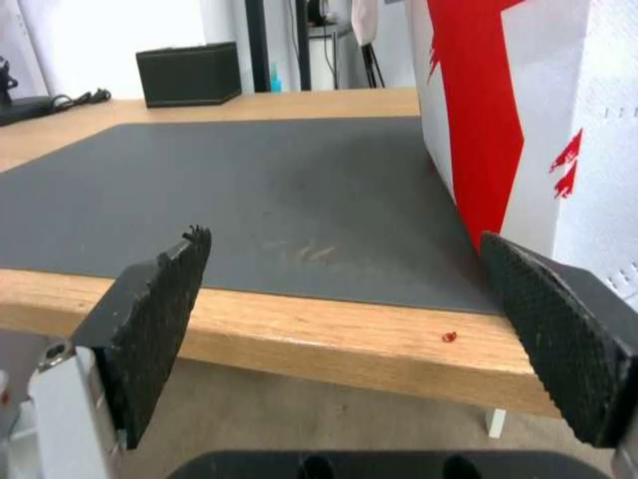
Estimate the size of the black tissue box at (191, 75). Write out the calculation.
Physical span ~ 22.8 cm
Endpoints: (141, 81), (238, 71)
Span in pixels = sqrt((238 - 141)**2 + (81 - 71)**2) = 98 px
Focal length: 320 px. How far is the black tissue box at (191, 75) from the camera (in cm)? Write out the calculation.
Depth = focal length * physical span / span in pixels = 320 * 22.8 / 98 = 74.4 cm
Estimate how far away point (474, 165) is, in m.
0.210
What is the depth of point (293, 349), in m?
0.215
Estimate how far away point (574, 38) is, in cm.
14.6
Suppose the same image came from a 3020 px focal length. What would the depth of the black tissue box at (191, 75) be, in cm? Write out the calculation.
Depth = focal length * physical span / span in pixels = 3020 * 22.8 / 98 = 702.6 cm
